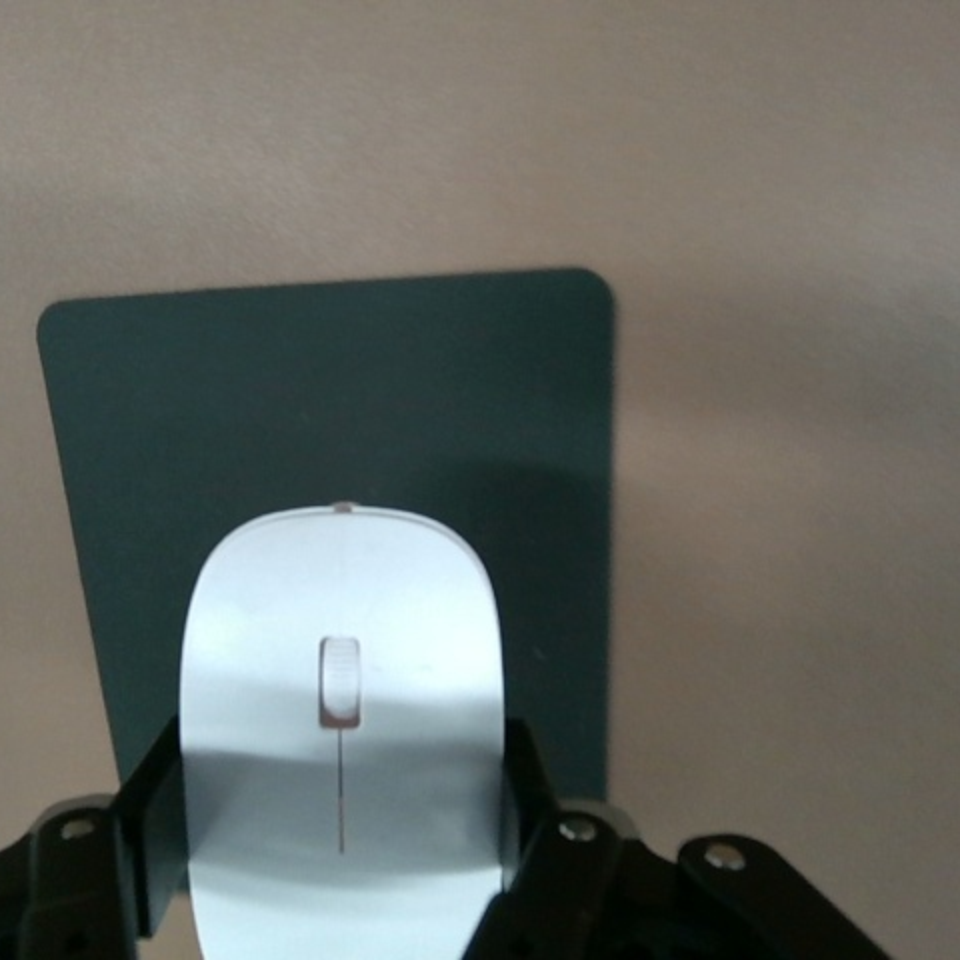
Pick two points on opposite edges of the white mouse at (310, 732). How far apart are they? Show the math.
True span ≈ 5.6 cm
Edges: (181, 732), (501, 732)
Span in pixels = 501 − 181 = 320 px
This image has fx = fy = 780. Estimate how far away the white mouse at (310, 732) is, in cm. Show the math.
Distance from the camera = focal length × true span / span in pixels = 780 × 5.6 / 320 = 13.7 cm
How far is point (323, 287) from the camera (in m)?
0.20
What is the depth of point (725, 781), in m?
0.22
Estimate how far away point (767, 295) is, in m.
0.19
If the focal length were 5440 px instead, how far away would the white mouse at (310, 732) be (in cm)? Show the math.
Distance from the camera = focal length × true span / span in pixels = 5440 × 5.6 / 320 = 95.2 cm
